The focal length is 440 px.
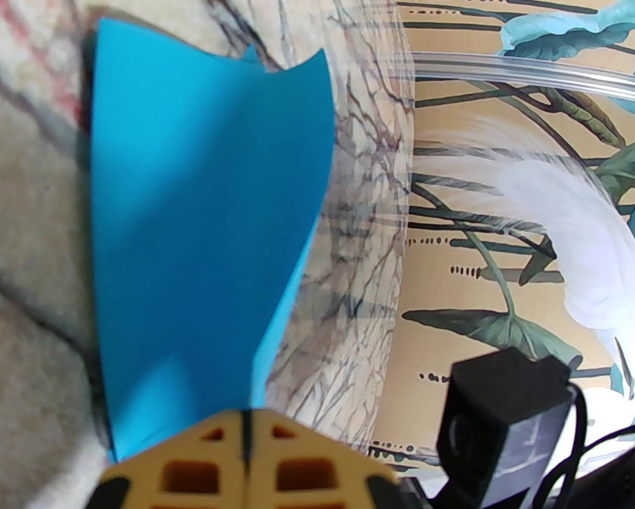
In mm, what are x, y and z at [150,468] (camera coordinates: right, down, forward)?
(-27, 38, 64)

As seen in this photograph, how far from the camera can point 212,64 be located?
0.106 m

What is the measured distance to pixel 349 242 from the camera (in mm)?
295

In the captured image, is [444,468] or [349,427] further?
[349,427]

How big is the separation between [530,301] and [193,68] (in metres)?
0.717

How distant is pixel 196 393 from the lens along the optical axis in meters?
0.097

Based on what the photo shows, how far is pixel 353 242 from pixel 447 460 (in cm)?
19.1

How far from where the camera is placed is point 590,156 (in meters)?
0.632

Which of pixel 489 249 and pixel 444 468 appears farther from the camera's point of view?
pixel 489 249

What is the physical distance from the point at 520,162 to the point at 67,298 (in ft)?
2.434

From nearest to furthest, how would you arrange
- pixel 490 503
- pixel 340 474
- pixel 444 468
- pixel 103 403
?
pixel 340 474, pixel 103 403, pixel 490 503, pixel 444 468

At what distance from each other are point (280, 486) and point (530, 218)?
0.714 meters

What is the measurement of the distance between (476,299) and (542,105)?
0.360 metres

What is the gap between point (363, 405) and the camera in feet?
1.622

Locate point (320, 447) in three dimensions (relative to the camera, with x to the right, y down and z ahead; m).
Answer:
(0.002, 0.036, 0.075)

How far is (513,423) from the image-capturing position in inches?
4.25

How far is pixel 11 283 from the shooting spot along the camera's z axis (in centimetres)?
6.2

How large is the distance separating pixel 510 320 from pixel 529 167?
260 mm

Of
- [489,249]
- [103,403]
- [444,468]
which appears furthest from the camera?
[489,249]

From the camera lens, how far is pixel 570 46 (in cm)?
54.0

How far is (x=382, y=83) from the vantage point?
36.6 centimetres

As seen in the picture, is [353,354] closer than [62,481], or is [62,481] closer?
[62,481]

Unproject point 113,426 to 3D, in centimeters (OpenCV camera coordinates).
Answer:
(-4.7, 4.3, 8.9)
